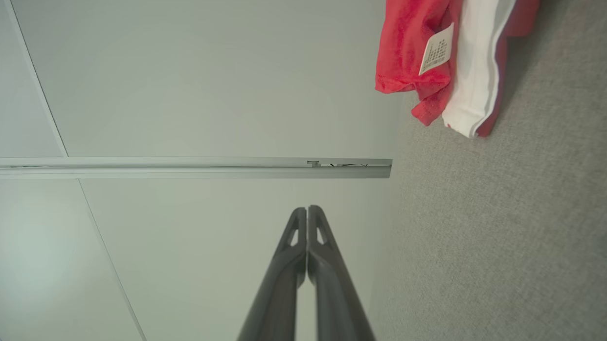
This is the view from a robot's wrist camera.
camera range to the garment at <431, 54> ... 19.1 cm
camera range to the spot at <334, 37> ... 63.0 cm
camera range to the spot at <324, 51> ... 64.2 cm
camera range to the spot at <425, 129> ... 28.1 cm
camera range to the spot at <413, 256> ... 28.0 cm
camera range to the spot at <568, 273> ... 11.4 cm
